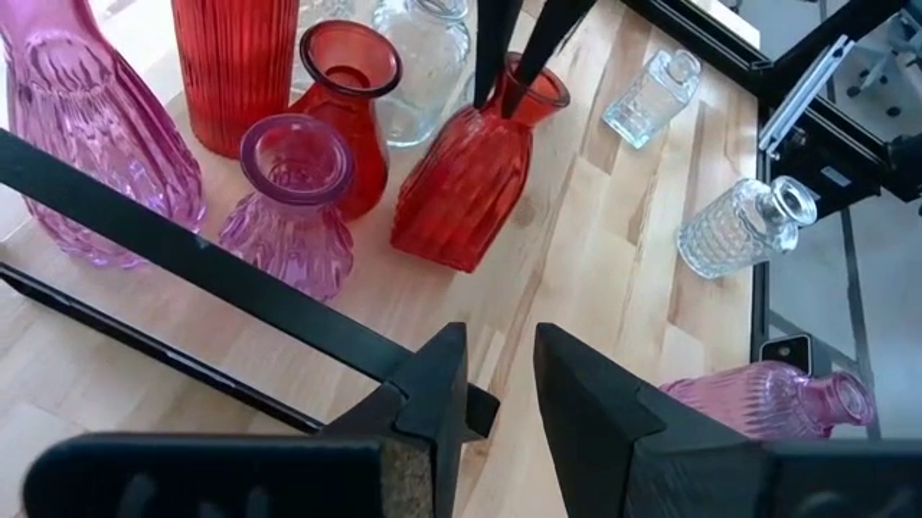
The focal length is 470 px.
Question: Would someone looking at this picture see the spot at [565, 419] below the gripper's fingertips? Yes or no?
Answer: Yes

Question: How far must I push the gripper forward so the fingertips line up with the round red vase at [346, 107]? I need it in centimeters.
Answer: ~11 centimeters

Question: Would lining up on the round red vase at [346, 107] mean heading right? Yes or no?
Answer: No

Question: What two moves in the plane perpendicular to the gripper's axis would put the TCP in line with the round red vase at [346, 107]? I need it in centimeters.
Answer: 6 centimeters to the left / 5 centimeters up

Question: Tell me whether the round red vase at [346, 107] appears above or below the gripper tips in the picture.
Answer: Above

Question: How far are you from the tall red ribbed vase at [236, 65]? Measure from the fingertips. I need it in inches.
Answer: ~7 inches

